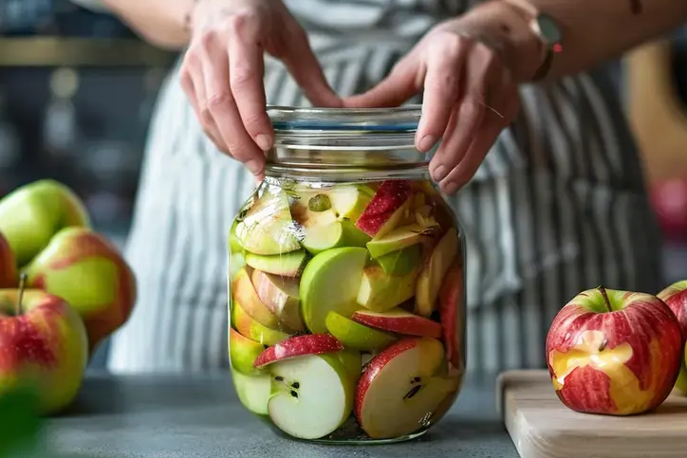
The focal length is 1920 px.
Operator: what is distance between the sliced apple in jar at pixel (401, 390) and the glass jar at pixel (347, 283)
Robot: 7.1 cm
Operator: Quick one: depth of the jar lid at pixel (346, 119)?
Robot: 109.6 cm
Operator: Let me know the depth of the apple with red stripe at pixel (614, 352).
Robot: 107.0 cm
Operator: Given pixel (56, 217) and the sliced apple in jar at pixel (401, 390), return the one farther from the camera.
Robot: pixel (56, 217)
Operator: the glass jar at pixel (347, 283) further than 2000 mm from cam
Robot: no
